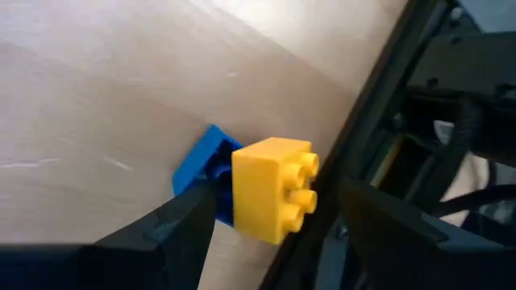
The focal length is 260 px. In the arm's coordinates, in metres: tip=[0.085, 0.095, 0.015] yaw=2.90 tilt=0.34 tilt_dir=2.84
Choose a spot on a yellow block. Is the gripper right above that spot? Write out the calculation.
Yellow block: pixel (274, 187)
Spot straight below the gripper: (284, 189)
Offset right in the picture ≈ -0.011 m
Offset up in the picture ≈ 0.012 m
Picture right, in the arm's axes = (cos(yaw), sin(yaw)) = (cos(2.90), sin(2.90)) = (-0.971, 0.239)
Picture up, in the arm's axes = (-sin(yaw), cos(yaw)) = (-0.239, -0.971)
Move = offset right · picture right + offset up · picture up = -0.011 · (-0.971, 0.239) + 0.012 · (-0.239, -0.971) = (0.008, -0.014) m
Target = tip + move = (0.085, 0.095) + (0.008, -0.014) = (0.093, 0.081) m
Distance to move = √(0.008² + (-0.014)²) = 0.016 m
Lined up (within 0.02 m)? 0.016 < 0.02, so yes
